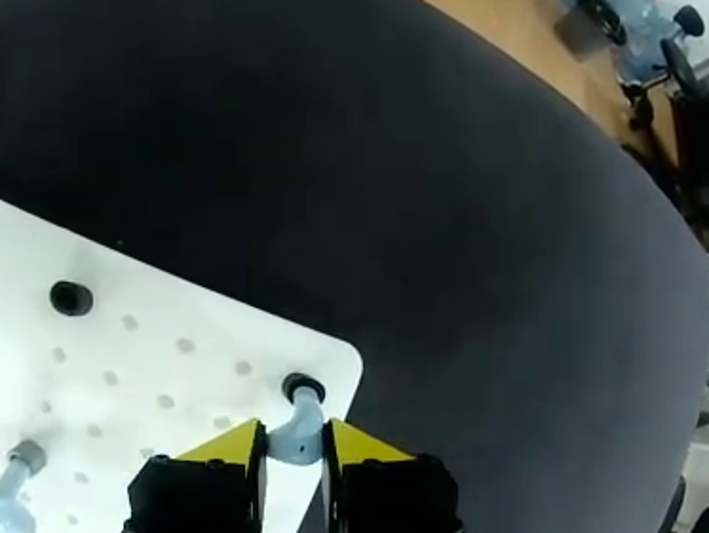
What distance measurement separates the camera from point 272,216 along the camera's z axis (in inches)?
5.52

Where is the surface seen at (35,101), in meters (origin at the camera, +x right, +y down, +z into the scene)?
(-0.123, -0.067, 0.112)

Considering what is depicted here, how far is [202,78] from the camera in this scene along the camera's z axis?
13.6cm

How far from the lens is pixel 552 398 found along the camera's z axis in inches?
7.04

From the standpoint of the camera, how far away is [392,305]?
0.152 metres

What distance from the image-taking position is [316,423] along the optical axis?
0.099 m

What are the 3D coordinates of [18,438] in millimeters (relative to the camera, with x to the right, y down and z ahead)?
(-116, 60, 94)

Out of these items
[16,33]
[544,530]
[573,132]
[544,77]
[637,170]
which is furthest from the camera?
[544,77]

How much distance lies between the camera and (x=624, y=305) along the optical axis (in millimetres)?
208

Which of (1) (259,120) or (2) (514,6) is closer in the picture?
(1) (259,120)

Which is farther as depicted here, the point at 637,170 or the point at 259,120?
the point at 637,170

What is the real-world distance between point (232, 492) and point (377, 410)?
3.27 inches

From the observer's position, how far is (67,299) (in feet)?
0.328

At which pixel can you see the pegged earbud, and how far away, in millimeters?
(293, 452), 92 millimeters

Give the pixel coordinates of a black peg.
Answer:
(301,381)

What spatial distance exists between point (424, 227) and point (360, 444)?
0.095 metres

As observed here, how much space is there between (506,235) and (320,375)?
0.105 m

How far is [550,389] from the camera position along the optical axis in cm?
17.8

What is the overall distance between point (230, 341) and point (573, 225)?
0.589 ft
